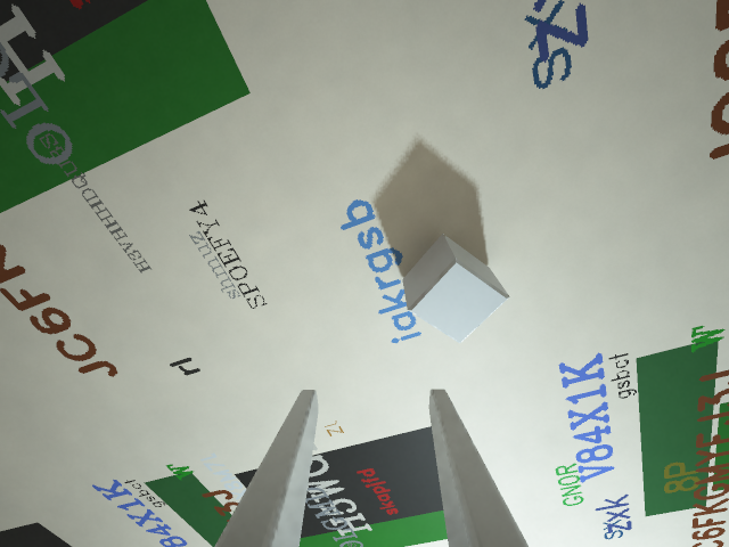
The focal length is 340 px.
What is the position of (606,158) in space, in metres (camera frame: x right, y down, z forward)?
(0.116, -0.055, 0.163)

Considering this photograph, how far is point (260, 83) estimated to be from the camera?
0.152 meters

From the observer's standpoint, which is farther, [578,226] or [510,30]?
[578,226]

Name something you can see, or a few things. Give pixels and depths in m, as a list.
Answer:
- cube (452, 290): 0.158 m

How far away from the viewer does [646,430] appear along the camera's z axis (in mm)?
244

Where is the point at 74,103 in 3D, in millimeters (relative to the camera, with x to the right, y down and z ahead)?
(-134, -79, 158)

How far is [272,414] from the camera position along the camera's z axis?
0.808 ft

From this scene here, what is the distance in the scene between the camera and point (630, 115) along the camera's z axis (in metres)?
0.154

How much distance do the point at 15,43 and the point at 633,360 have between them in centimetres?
36.4

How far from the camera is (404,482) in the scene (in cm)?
27.8

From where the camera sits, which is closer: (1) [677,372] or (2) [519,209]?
(2) [519,209]

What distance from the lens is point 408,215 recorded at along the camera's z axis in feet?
0.583

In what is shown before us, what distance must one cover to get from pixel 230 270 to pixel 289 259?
3.6 cm

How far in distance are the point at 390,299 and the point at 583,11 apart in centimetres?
15.5

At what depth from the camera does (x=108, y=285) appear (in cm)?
20.1

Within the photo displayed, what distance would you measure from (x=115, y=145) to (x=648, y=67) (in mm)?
245

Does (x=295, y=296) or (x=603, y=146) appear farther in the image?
(x=295, y=296)

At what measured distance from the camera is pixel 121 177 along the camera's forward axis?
172mm
